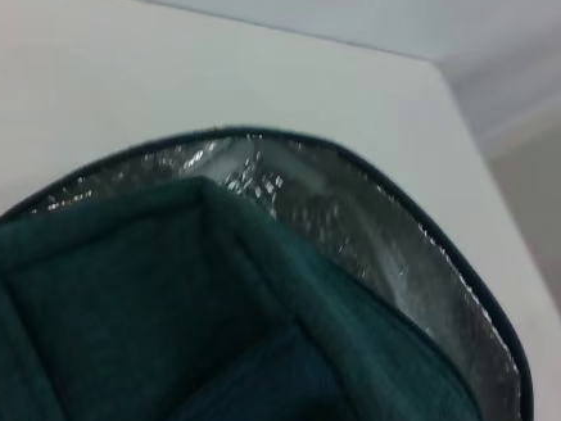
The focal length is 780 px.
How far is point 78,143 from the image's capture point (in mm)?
447

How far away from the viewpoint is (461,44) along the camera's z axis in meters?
0.908

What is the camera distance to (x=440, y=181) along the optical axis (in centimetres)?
81.6

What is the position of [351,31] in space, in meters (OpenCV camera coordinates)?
(0.067, -0.171, 0.751)

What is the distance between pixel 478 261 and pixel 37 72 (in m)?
0.509

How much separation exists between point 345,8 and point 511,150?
3.203ft

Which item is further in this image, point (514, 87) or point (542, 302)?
point (514, 87)

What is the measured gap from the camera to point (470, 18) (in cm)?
84.0

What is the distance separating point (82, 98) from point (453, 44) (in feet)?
1.801

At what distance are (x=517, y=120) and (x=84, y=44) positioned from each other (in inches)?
41.40

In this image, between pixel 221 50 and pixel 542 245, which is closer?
pixel 221 50

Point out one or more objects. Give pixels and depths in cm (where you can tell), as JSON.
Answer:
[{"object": "blue bag", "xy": [144, 372]}, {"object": "white desk", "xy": [16, 90], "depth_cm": 42.5}]

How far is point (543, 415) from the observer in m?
0.769

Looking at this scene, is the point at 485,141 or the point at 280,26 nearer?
the point at 280,26

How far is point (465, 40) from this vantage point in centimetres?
90.4

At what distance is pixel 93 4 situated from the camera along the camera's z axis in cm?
50.6

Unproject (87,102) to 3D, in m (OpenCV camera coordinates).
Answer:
(-0.117, -0.066, 0.467)

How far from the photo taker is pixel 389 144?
761 millimetres
